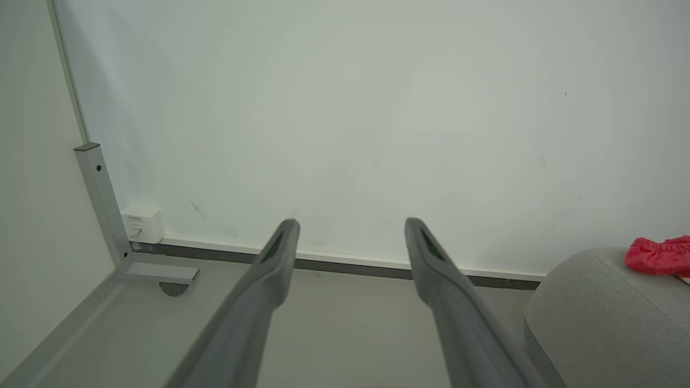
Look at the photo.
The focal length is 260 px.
Q1. Is the separation between the surface at (304, 68) and the camera under 0.25 m? True or false?
A1. false

Q2. The surface at (270, 52) vs the surface at (380, 170), which is nearer the lens? Reply in plain English.
A2. Between the surface at (270, 52) and the surface at (380, 170), the one more in the foreground is the surface at (270, 52).

Q3. At what distance from the camera does the surface at (264, 192) appear? Reply in plain English.
A3. The range from the camera to the surface at (264, 192) is 0.693 m.

Q4. What is the depth value of the surface at (260, 275)? Reply in plain English.
A4. The distance from the camera to the surface at (260, 275) comes out to 0.081 m.

Q5. Tell me the distance from the camera to the surface at (267, 95). Reply in plain English.
A5. The z-distance from the camera to the surface at (267, 95) is 0.584 m.

Q6. So how far away from us is the surface at (212, 236) in this picture? Reply in plain English.
A6. The estimated depth of the surface at (212, 236) from the camera is 0.758 m.

Q7. Let me check the distance from the surface at (270, 52) to the surface at (380, 170). Reply in plain English.
A7. The direct distance between the surface at (270, 52) and the surface at (380, 170) works out to 0.362 m.

